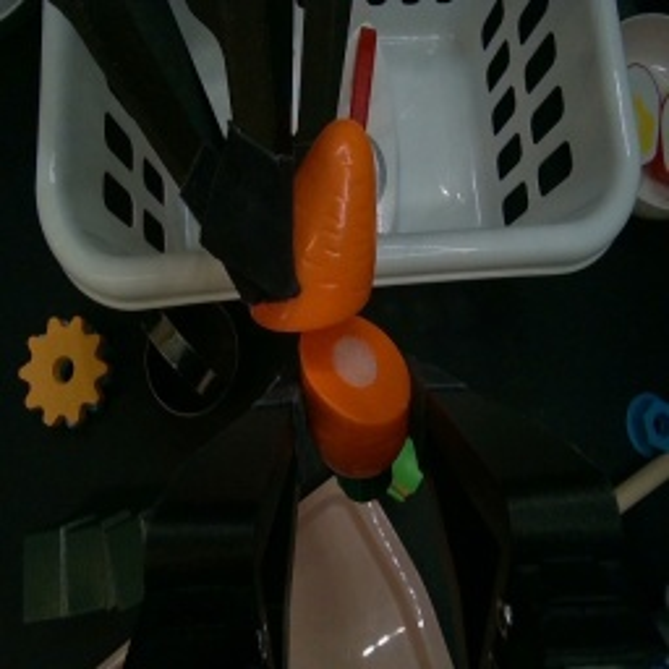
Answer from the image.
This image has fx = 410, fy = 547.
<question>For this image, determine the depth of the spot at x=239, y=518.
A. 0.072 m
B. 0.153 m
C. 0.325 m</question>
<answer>A.</answer>
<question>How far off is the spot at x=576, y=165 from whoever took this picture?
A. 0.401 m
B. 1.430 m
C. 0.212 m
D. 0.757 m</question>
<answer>C.</answer>
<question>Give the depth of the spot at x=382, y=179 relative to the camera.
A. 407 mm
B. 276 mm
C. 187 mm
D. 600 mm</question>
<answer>B.</answer>
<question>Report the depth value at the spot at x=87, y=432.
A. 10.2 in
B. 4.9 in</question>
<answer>A.</answer>
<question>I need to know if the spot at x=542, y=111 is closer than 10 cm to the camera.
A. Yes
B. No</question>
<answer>B.</answer>
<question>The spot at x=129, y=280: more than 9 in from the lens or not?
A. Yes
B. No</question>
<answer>B.</answer>
